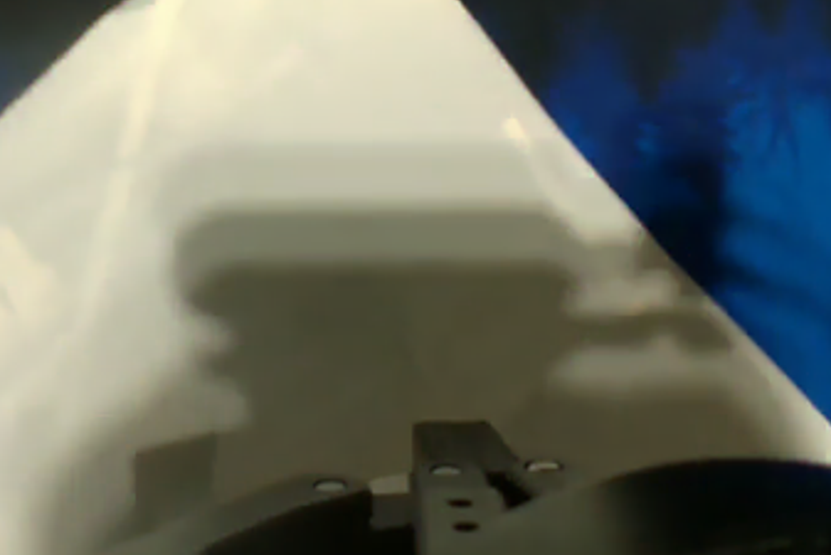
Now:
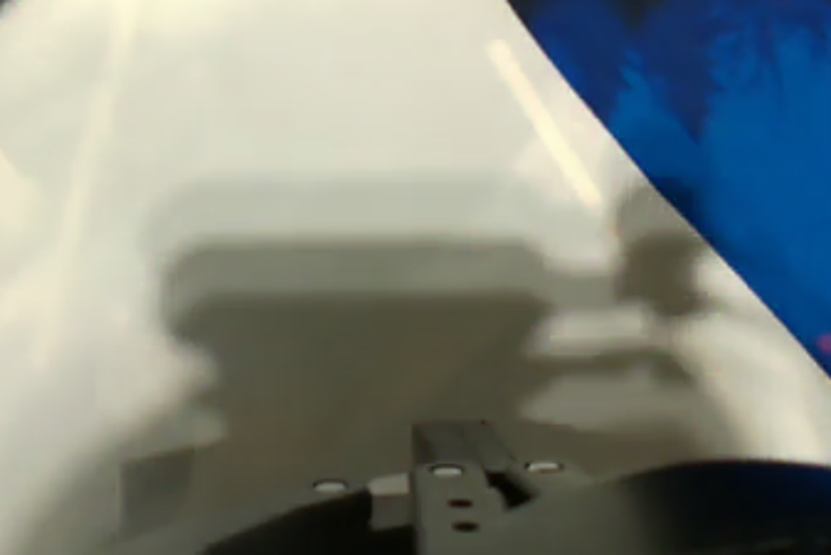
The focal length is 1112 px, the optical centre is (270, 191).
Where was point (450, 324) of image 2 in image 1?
[467, 396]
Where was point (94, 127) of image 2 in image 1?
[110, 212]
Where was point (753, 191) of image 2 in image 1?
[770, 259]
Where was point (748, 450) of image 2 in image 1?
hidden
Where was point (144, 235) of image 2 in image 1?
[160, 316]
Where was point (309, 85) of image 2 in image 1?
[322, 165]
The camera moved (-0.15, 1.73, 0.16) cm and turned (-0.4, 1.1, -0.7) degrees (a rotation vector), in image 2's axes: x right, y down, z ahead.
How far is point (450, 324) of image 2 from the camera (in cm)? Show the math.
Same point in image 1: (467, 396)
Lens distortion: small
With the camera's turn undone = (467, 396) rotated by (0.4, -1.1, 0.7) degrees = (442, 390)
Shift in y = 390 - 324 = 66 px
Pixels from centre = 390 - 191 = 199 px
Depth = (focal length * move down - pixels from centre * move ahead) / shift = (1112 * 1.73 - 199 * 0.16) / 66 = (1923.76 - 31.84) / 66 = 1891.92 / 66 = 28.7 cm
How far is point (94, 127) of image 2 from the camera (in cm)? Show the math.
Same point in image 1: (110, 212)
Lens distortion: small
With the camera's turn undone = (110, 212) rotated by (0.4, -1.1, 0.7) degrees = (88, 202)
Shift in y = 202 - 127 = 75 px
Pixels from centre = 202 - 191 = 11 px
Depth = (focal length * move down - pixels from centre * move ahead) / shift = (1112 * 1.73 - 11 * 0.16) / 75 = (1923.76 - 1.76) / 75 = 1922 / 75 = 25.6 cm
